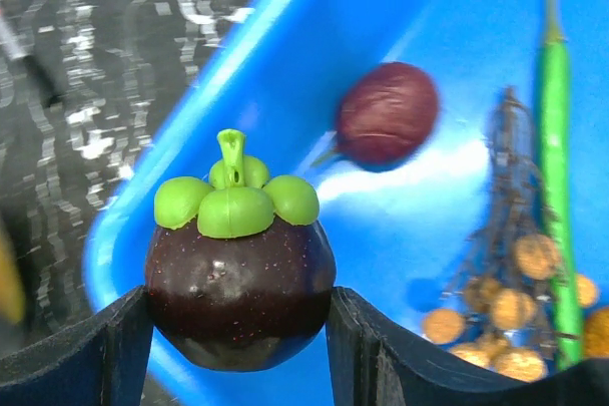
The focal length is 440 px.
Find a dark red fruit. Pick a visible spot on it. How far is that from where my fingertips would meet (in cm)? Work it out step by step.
Where the fingertips would meet: at (241, 295), depth ≈ 14.9 cm
Dark red fruit: at (391, 104), depth ≈ 23.0 cm
Forward = object depth − fingertip depth = 23.0 − 14.9 = 8.1 cm
Right of the fingertips ≈ 7.5 cm
Down from the fingertips ≈ -9.2 cm
Straight-line distance = √(forward² + right² + down²) = √(8.1² + 7.5² + (-9.2)²) = 14.4 cm
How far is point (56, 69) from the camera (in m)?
0.34
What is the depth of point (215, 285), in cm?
12.0
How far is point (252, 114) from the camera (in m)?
0.21
